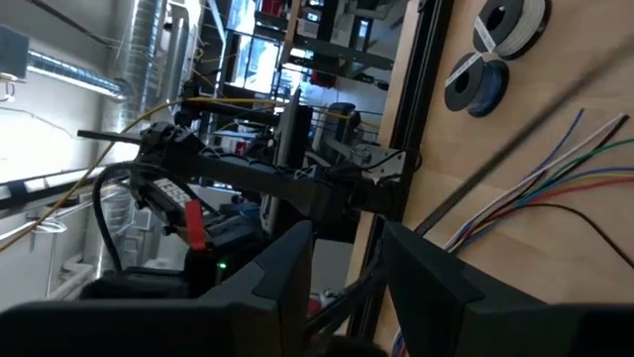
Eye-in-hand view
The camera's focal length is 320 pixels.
Question: The spot at pixel [364, 78] and the spot at pixel [40, 245]: which is further from the camera?
Answer: The spot at pixel [40, 245].

Question: What is the distance between the spot at pixel [240, 168] and the spot at pixel [40, 245], measured point to point in m?
Answer: 3.70 m.

Question: What's farther from the viewpoint: the spot at pixel [240, 168] or the spot at pixel [82, 221]?
Answer: The spot at pixel [82, 221].

Question: need distance the spot at pixel [398, 206] to the spot at pixel [113, 213]
(Unit: m)
Answer: 4.01 m.

Question: What is the distance between the camera and the spot at pixel [132, 64] in m?
Answer: 3.54 m.

Question: Of the two, the spot at pixel [113, 213] and the spot at pixel [398, 206], which is closest to the camera?
Answer: The spot at pixel [398, 206].

Question: Determine the distance from the spot at pixel [132, 64] to the spot at pixel [82, 221]. (Unit: m)
Answer: 1.86 m.

